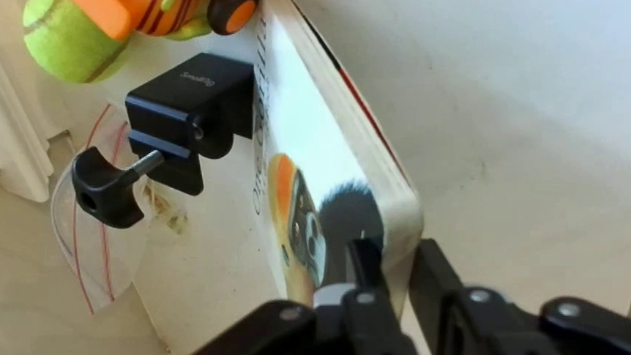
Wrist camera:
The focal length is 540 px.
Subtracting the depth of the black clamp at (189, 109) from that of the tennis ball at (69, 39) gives 2 inches.
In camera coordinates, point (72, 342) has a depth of 22 inches.
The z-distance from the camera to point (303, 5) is 11 inches.
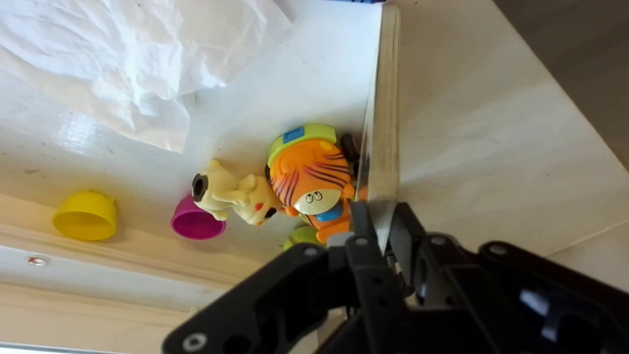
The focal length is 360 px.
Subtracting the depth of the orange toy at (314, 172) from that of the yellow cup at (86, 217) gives 3 inches.
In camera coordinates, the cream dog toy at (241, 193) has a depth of 14 inches.
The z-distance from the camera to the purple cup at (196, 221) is 17 inches.
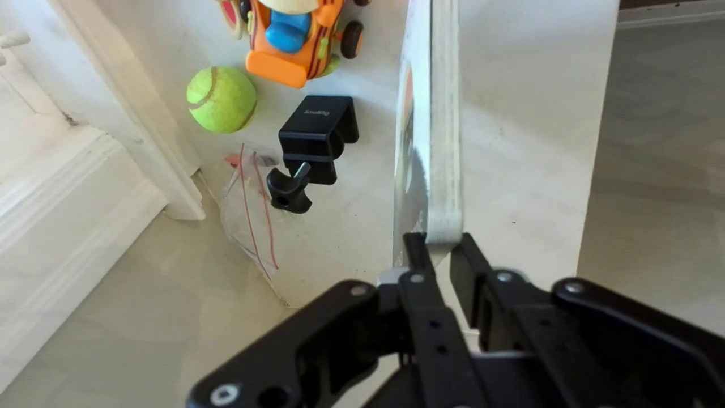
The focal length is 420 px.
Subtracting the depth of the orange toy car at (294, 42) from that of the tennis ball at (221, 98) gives 3 inches.
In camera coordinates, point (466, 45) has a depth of 13 inches.
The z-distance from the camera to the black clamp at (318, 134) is 14 inches.
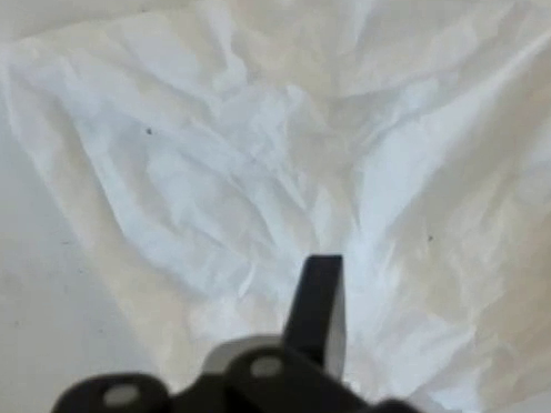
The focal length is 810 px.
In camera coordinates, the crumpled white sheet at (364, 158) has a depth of 11 inches.
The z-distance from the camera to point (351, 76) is 10 inches.
